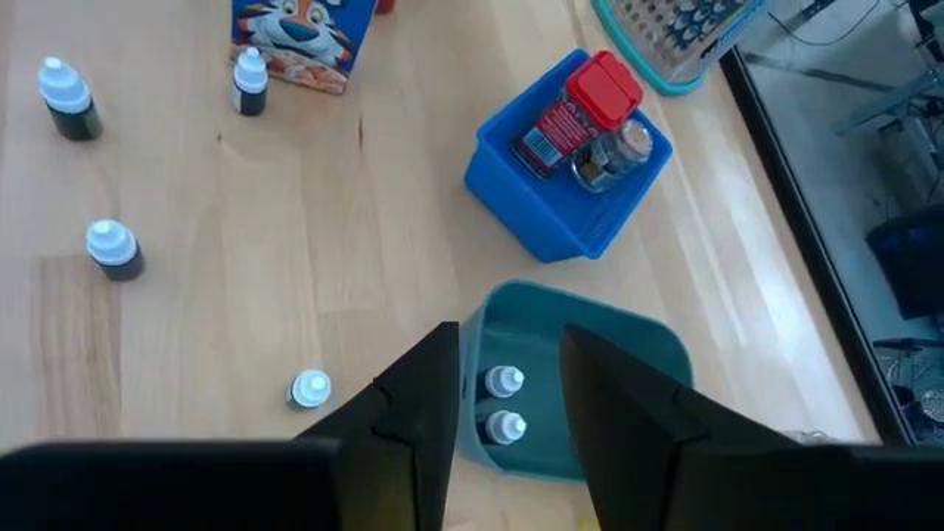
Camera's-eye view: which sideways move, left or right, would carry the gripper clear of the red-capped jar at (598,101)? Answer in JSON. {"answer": "left"}
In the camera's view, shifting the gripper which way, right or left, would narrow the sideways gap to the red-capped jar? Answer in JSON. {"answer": "right"}
